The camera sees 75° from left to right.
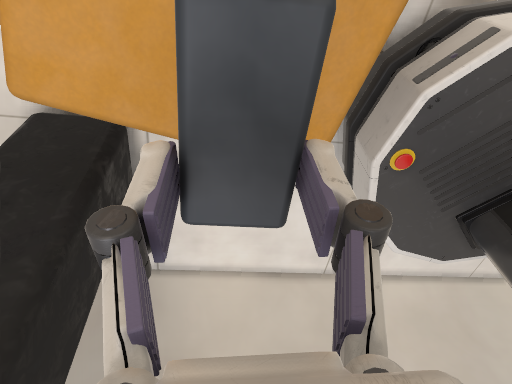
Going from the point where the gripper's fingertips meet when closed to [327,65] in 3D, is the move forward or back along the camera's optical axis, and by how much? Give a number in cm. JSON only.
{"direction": "forward", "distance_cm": 21.1}

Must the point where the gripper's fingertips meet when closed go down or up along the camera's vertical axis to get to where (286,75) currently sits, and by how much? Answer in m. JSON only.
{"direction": "up", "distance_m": 0.035}

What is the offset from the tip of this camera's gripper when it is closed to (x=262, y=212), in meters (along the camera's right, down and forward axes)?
(0.009, 0.013, 0.015)

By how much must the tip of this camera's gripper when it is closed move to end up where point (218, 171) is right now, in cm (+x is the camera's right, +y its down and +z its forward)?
(-0.9, -0.4, 0.0)

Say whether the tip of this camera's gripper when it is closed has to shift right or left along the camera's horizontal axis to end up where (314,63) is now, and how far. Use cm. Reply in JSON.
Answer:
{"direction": "right", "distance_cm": 2.6}

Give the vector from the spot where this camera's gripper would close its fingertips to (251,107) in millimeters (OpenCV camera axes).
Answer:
(5, -26, -17)

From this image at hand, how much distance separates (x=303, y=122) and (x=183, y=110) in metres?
0.044

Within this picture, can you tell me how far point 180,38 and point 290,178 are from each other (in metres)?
0.067

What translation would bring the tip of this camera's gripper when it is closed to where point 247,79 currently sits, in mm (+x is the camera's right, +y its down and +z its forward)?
(4, -34, -23)

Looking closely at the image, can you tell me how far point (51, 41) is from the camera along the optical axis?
0.315m

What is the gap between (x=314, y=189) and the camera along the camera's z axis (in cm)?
12.1

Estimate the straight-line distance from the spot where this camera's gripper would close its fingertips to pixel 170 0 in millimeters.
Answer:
245

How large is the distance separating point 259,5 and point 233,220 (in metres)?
0.087

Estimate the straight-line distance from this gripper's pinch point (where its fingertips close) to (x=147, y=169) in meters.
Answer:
0.036

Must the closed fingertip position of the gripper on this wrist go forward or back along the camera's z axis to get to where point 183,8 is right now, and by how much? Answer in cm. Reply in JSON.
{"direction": "back", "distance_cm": 3.7}

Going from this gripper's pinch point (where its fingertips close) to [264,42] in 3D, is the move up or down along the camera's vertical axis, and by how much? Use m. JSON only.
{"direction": "up", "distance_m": 0.043}

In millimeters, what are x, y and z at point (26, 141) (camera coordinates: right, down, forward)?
(-457, -101, 669)

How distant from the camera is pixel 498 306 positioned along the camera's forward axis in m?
1.234

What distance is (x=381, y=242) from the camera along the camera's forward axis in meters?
0.103

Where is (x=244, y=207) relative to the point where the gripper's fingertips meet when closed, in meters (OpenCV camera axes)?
(0.001, 0.011, 0.012)
